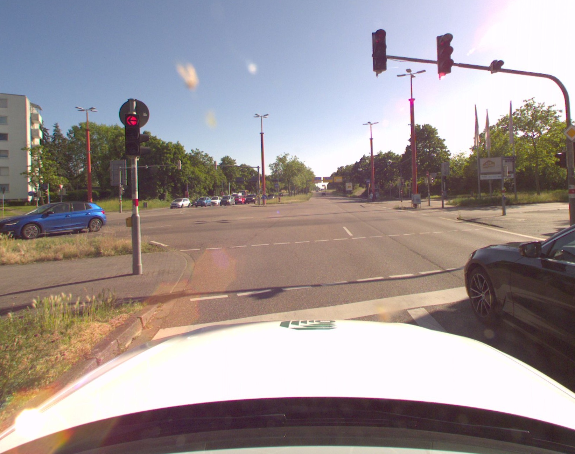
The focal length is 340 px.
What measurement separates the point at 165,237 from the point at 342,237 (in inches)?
263

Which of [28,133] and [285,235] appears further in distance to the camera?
[28,133]

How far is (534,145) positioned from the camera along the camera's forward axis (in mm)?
35353

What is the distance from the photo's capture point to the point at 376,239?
11.4 metres

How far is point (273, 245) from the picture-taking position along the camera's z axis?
34.1ft

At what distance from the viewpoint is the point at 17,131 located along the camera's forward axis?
57358mm

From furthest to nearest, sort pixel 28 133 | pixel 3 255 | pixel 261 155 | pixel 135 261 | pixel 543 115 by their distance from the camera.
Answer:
1. pixel 28 133
2. pixel 261 155
3. pixel 543 115
4. pixel 3 255
5. pixel 135 261

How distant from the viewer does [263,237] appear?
1245 centimetres

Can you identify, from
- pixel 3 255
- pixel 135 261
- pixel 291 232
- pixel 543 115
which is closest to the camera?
pixel 135 261

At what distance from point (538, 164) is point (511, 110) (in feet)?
26.1

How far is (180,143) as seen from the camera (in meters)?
66.3

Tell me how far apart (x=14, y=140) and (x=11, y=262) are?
63341mm

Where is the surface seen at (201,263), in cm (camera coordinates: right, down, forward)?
(-196, 81, 803)

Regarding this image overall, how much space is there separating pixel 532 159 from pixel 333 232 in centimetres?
3382

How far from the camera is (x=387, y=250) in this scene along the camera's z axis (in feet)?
29.7

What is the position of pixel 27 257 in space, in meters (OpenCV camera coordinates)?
(-6.74, 0.74, 9.31)

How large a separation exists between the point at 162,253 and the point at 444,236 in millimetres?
8932

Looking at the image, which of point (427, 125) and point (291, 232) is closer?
point (291, 232)

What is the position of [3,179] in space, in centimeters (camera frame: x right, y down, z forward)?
(-4615, -789, 5719)

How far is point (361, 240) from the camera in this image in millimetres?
11055

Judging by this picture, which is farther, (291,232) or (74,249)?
(291,232)

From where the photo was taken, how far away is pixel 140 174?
2462 inches

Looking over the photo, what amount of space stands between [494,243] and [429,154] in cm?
6275
